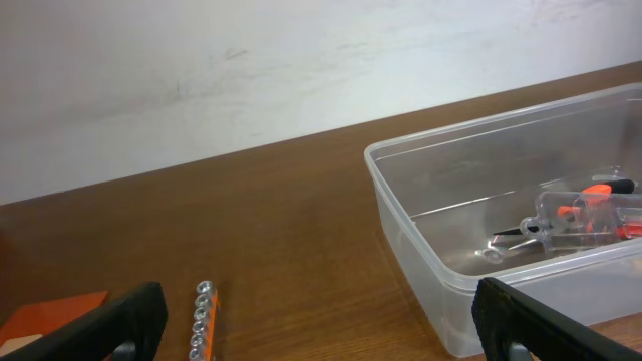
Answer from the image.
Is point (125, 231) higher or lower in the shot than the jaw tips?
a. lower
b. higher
b
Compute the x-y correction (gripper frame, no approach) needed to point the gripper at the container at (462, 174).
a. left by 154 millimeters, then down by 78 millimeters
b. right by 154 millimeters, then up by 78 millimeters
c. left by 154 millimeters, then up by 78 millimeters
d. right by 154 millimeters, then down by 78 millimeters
d
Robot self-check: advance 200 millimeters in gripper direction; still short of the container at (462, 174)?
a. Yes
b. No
a
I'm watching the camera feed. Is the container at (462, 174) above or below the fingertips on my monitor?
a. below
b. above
b
